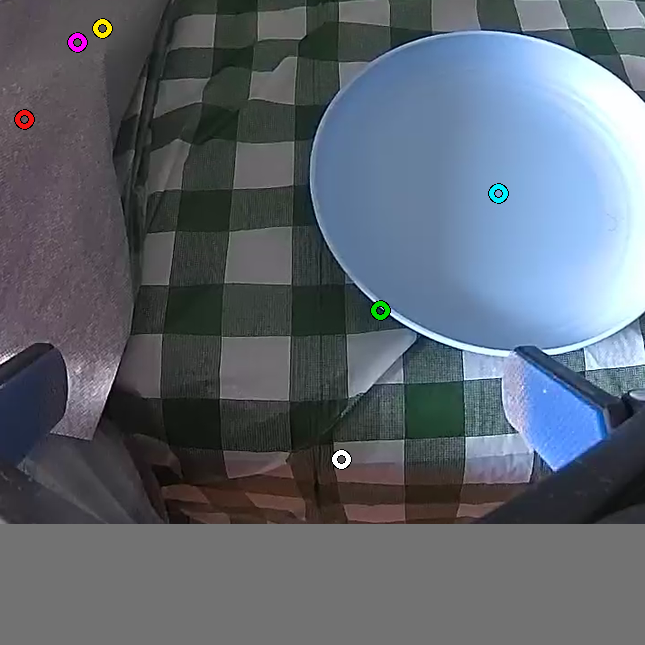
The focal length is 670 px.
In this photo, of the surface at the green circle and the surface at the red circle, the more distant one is the surface at the green circle.
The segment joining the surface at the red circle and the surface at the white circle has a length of 20.2 centimeters.
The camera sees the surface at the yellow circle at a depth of 29.2 centimeters.
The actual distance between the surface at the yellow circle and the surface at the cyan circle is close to 21.5 centimeters.
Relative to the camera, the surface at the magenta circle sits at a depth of 27.5 centimeters.
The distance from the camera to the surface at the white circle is 29.9 centimeters.
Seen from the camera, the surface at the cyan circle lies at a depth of 34.1 centimeters.
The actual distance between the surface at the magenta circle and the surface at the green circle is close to 18.6 centimeters.
